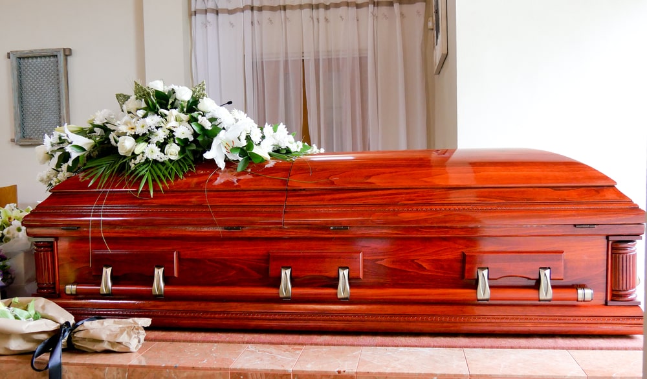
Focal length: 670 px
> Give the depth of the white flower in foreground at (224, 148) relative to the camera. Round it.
226 cm
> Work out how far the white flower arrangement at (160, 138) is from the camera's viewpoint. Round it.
226 cm
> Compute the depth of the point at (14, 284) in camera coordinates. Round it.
253 cm
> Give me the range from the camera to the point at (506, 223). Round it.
201 cm
